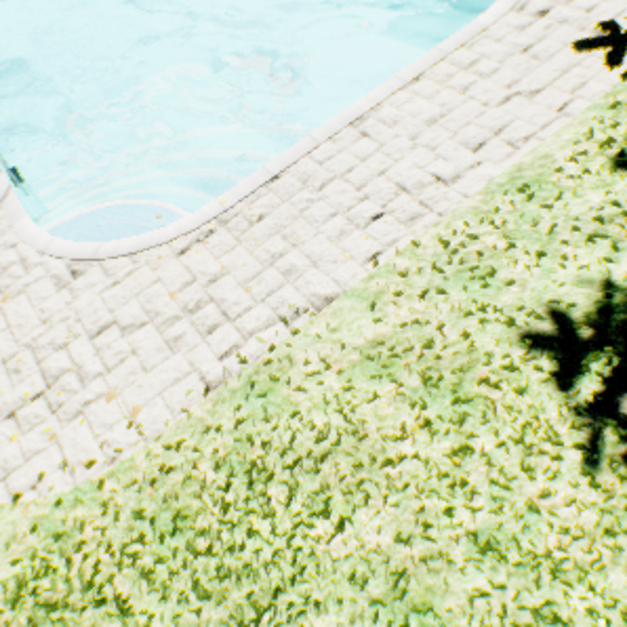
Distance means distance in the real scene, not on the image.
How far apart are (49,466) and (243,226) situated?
3.71 meters

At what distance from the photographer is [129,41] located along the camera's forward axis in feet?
60.6

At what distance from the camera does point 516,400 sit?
21.7 ft

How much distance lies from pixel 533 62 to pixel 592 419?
5415mm

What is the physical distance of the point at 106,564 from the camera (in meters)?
6.71

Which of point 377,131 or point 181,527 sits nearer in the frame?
point 181,527

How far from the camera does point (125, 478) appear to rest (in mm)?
7223

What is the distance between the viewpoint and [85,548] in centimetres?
690

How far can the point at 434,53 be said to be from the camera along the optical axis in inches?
393

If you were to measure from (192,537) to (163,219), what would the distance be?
4662mm

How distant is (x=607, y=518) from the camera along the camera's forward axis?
589 cm

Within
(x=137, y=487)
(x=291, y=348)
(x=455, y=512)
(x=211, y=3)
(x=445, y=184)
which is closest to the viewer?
(x=455, y=512)

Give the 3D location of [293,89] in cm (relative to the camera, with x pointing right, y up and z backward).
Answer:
(-45, 495, -1417)

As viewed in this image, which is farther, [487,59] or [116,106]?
[116,106]

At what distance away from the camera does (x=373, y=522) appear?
20.8 ft

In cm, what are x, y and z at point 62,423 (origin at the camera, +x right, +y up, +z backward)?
(-290, -122, -783)

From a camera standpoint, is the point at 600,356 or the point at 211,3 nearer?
the point at 600,356

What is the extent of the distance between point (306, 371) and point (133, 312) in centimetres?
257

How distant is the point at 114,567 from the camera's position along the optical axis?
6712mm

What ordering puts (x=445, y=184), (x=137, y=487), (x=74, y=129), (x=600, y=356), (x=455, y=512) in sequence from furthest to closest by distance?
1. (x=74, y=129)
2. (x=445, y=184)
3. (x=137, y=487)
4. (x=600, y=356)
5. (x=455, y=512)

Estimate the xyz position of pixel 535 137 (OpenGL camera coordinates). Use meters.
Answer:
(2.79, 2.27, -8.47)

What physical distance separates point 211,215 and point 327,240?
1815 mm

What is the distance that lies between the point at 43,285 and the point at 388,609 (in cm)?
620
